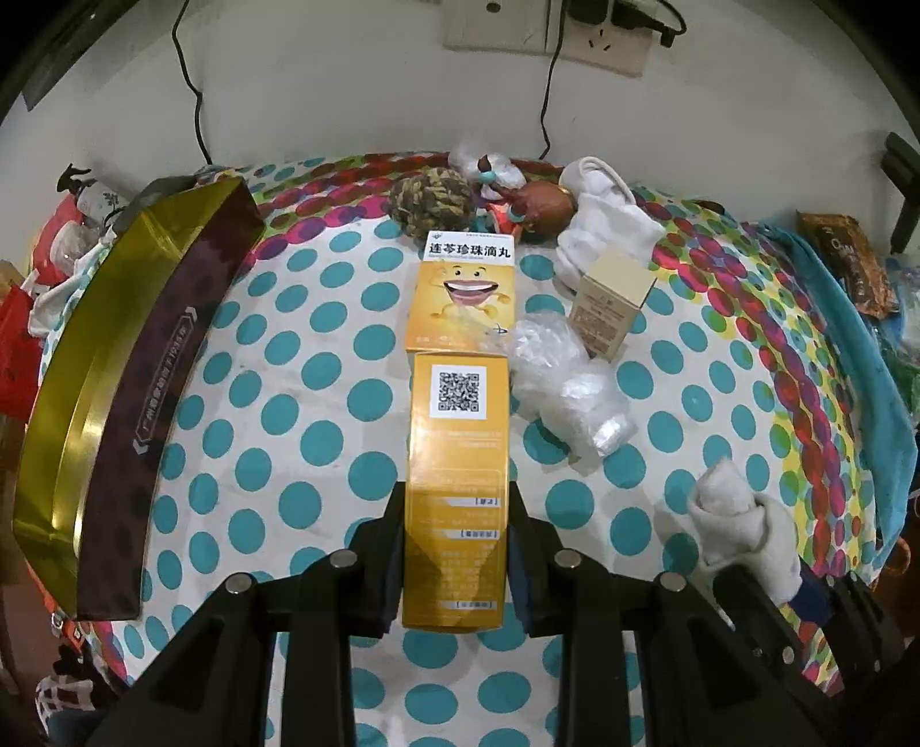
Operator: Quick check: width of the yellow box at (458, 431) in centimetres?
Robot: approximately 2.9 cm
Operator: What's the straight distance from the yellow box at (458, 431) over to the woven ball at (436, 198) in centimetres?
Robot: approximately 15.6 cm
